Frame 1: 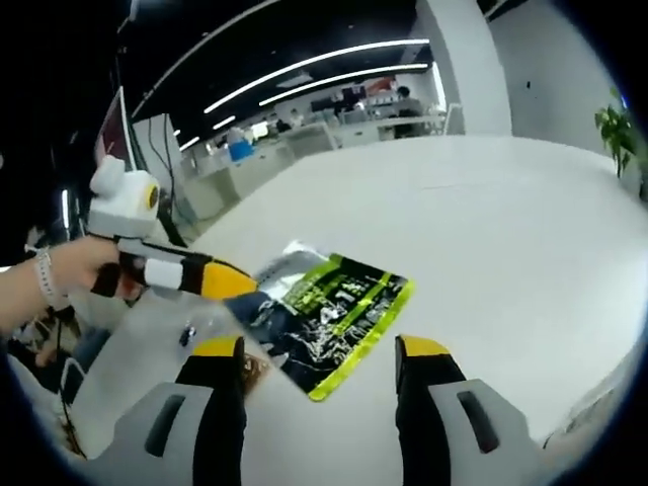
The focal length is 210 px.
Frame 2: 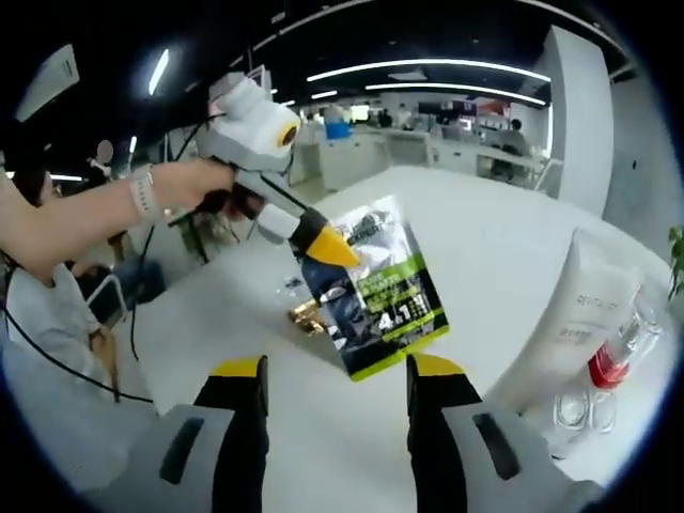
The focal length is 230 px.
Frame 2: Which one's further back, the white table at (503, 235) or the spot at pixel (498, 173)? spot at pixel (498, 173)
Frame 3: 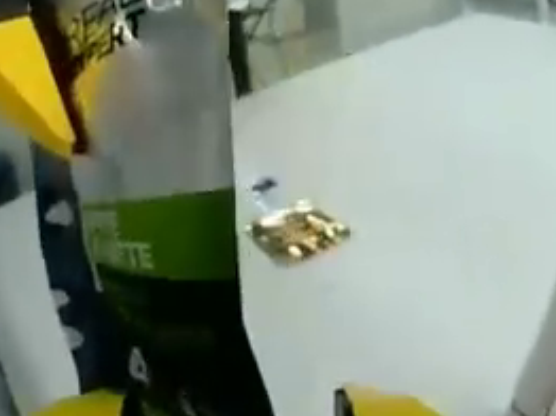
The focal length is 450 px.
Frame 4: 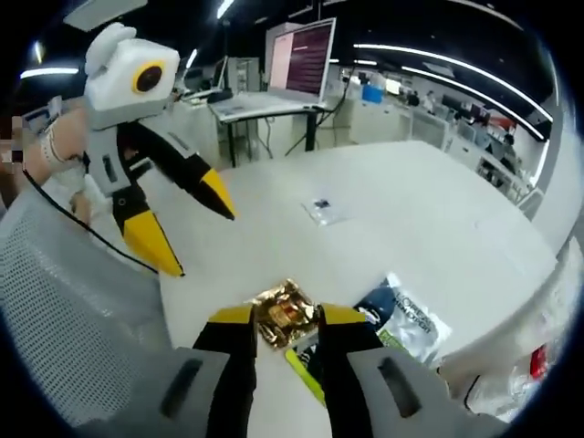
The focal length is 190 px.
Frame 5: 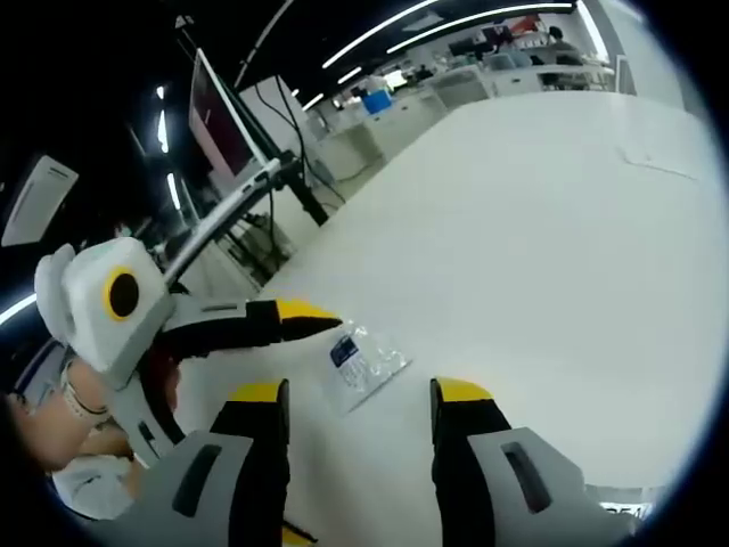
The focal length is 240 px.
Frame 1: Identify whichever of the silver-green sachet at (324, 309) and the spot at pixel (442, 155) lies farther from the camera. spot at pixel (442, 155)
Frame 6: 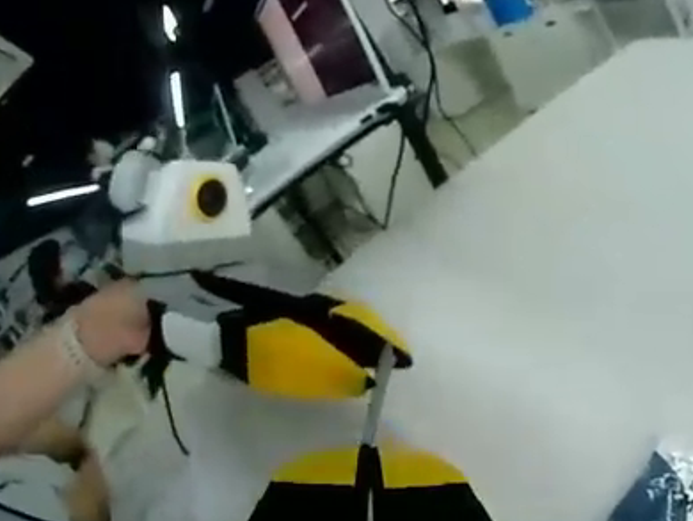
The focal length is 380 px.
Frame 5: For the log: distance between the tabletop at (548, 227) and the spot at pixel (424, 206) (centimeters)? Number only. 14.9
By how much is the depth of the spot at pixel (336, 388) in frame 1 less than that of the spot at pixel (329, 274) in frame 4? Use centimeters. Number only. 10.8
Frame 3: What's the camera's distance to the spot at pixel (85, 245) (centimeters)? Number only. 12.4
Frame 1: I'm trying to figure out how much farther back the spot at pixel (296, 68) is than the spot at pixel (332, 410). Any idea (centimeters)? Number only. 353.1
